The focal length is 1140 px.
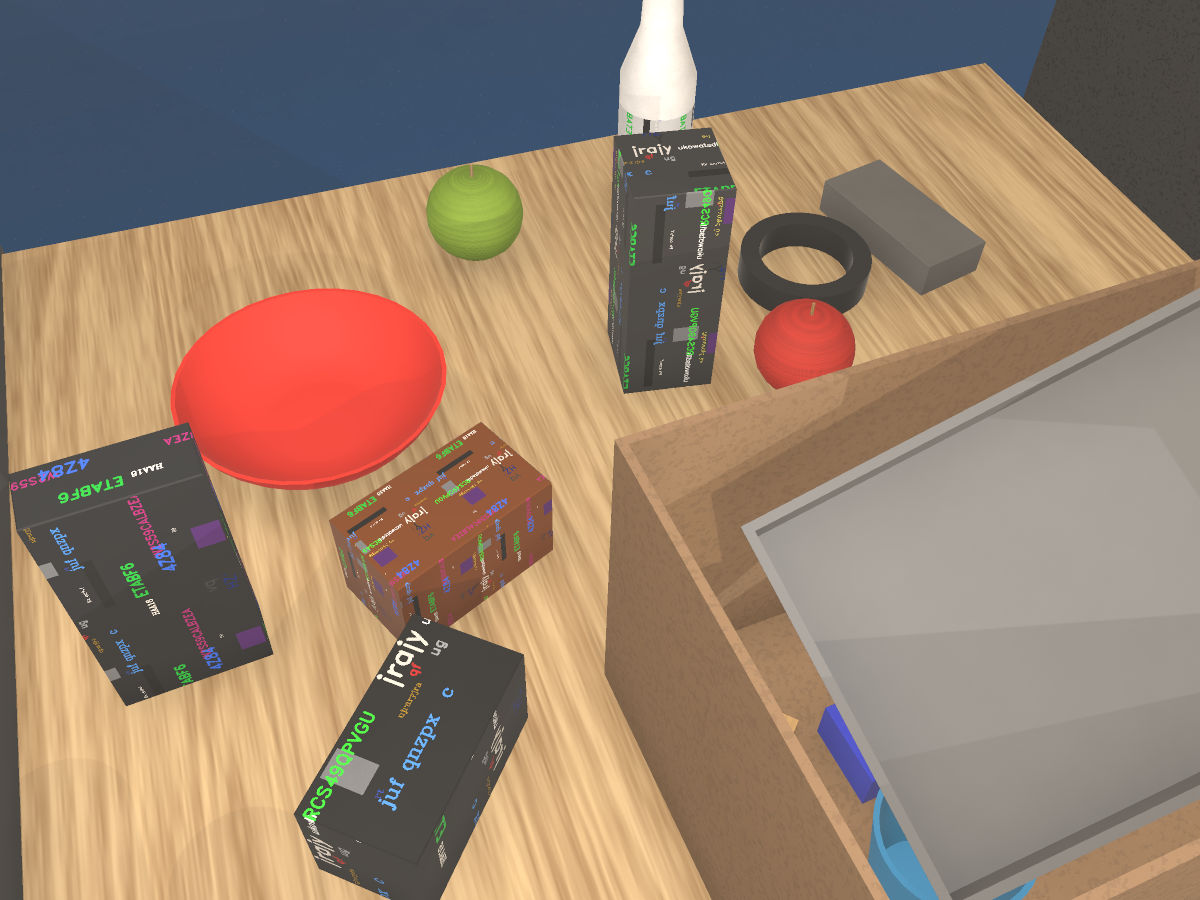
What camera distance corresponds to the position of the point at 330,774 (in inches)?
22.62

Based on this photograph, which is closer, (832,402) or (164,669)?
(832,402)

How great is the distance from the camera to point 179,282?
92.3 cm

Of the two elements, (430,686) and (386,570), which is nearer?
(430,686)

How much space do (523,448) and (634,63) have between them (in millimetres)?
307

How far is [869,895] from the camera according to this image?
400mm

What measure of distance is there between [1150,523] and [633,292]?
36.3cm

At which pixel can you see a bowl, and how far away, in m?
(310,388), 0.844 m

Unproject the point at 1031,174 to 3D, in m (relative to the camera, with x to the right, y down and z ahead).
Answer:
(0.394, -0.252, 1.040)

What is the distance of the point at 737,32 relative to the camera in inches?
103.12

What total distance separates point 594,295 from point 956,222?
1.008ft

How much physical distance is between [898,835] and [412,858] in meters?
0.26

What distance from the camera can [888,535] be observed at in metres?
0.56

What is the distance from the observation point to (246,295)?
915mm

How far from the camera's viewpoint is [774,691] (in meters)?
0.69

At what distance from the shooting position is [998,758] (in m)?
0.54

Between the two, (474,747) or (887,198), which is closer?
(474,747)

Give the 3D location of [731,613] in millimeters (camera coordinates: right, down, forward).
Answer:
(81, 100, 698)
